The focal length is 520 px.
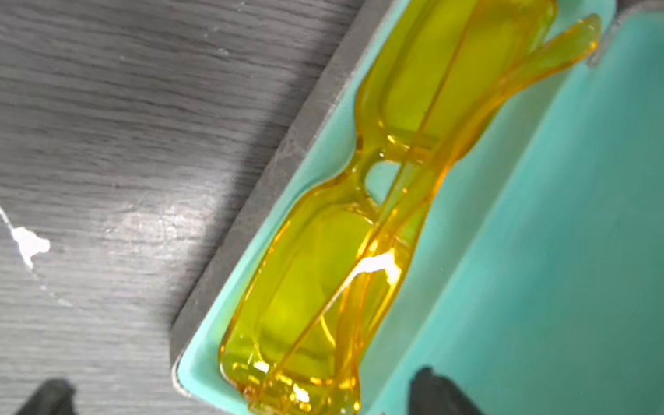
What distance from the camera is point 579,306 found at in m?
0.143

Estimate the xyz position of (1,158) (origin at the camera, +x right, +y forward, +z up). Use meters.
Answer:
(-0.088, 0.126, 0.012)

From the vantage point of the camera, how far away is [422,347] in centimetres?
17.4

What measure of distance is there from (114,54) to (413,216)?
9.4cm

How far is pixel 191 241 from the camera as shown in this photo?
15.6cm

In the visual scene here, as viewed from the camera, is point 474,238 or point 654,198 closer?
point 654,198

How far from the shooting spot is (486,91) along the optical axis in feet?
0.500

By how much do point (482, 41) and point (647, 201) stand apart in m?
0.052

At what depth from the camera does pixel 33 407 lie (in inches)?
3.19

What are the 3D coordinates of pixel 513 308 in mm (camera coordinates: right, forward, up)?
(47, 159, -24)

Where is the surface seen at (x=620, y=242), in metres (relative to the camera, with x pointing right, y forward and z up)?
(0.065, 0.140, -0.006)

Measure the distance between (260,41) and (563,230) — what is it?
0.307 ft

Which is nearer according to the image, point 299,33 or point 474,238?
point 299,33

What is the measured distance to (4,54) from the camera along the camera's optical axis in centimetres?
11.8

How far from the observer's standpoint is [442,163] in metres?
0.155

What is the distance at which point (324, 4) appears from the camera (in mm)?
146

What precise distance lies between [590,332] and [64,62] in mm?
141

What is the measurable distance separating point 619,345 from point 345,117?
7.6 centimetres

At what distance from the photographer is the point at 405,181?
0.155m

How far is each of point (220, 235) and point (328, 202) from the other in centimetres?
3.5
